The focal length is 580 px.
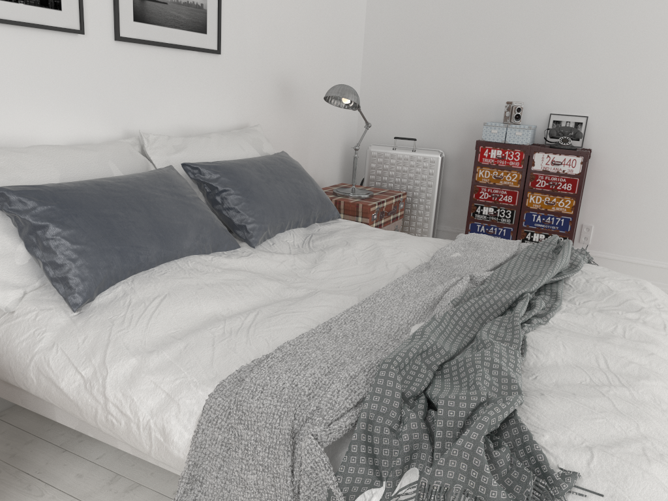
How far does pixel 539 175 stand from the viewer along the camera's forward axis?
4012 millimetres

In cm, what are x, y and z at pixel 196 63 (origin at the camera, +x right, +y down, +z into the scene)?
(-71, -96, 296)

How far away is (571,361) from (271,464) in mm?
932

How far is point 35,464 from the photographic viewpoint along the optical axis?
1857 mm

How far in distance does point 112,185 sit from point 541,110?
324 centimetres

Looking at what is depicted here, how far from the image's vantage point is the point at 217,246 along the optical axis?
225cm

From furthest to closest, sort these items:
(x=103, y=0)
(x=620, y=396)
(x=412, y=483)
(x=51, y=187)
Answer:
1. (x=103, y=0)
2. (x=51, y=187)
3. (x=620, y=396)
4. (x=412, y=483)

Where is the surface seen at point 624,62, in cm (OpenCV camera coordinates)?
(195, -126, 388)

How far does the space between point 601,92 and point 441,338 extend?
123 inches

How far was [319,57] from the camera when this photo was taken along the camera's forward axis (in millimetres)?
4070

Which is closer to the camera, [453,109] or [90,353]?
[90,353]

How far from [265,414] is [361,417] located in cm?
22

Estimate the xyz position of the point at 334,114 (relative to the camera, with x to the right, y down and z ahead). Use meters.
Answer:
(0.01, -1.04, 4.44)

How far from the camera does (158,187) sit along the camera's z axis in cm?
215

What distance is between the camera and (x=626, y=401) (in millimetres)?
1453

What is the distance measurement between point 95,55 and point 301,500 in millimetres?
2022

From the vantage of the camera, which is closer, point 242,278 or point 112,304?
point 112,304

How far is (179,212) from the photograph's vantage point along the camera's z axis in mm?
2122

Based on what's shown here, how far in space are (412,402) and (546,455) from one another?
0.29 m

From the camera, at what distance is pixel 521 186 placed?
4079 mm

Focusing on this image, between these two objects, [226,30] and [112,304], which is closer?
[112,304]

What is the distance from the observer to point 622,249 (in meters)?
4.13

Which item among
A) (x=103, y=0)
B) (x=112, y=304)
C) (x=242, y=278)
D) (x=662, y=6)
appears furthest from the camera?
(x=662, y=6)
